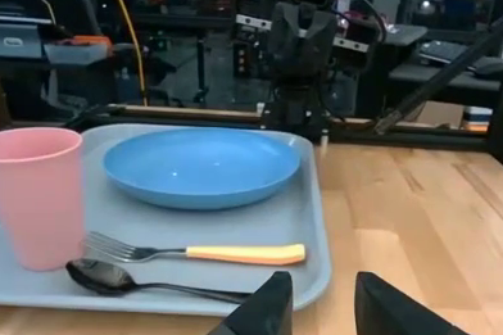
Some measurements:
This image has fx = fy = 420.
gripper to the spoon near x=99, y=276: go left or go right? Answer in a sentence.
Relative to the gripper, the spoon near x=99, y=276 is on the left.
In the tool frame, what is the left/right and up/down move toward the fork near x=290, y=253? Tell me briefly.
Move 6mm left and 105mm down.
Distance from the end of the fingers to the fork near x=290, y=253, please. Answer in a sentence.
Measured at the fingertips, my distance to the fork near x=290, y=253 is 273mm.
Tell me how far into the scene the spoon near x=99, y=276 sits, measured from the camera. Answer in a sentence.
The spoon near x=99, y=276 has a depth from the camera of 338mm.
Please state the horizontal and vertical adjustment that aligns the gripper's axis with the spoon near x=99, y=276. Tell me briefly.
It's 162mm left and 104mm down.
